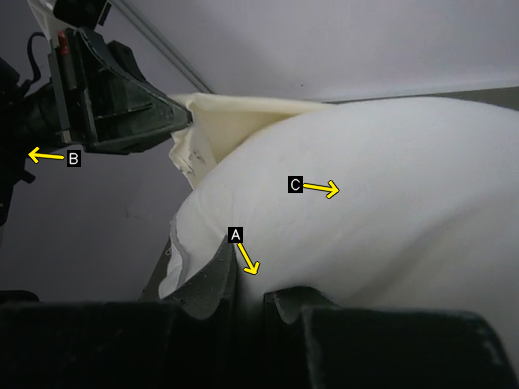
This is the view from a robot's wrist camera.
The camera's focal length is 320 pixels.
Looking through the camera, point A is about 10 centimeters away.
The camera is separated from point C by 11 centimeters.
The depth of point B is 31 centimeters.
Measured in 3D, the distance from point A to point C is 4 centimeters.
